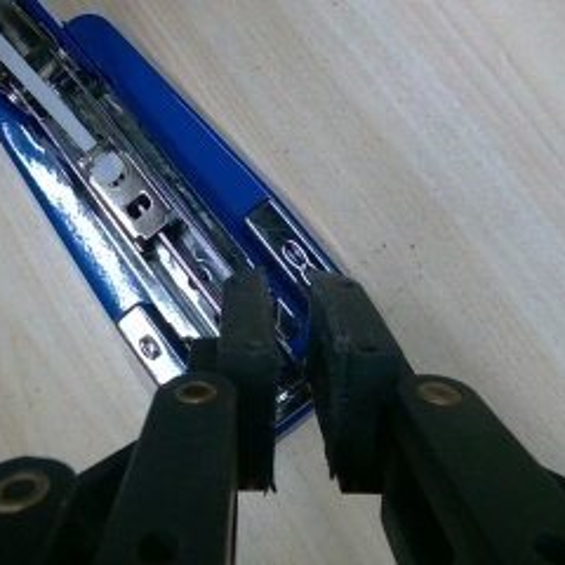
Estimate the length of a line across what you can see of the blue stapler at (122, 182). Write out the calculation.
Actual size ≈ 5.1 cm
Edges: (59, 233), (201, 120)
Size in the image = √((201 − 59)² + (233 − 120)²) = 181 px
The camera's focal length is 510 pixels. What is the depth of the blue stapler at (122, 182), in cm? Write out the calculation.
Depth = focal length × actual size ÷ size in the image = 510 × 5.1 ÷ 181 = 14.4 cm
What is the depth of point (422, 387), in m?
0.073
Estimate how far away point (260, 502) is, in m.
0.139
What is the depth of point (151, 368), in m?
0.135
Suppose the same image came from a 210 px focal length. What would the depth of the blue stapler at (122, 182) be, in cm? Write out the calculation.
Depth = focal length × actual size ÷ size in the image = 210 × 5.1 ÷ 181 = 5.9 cm
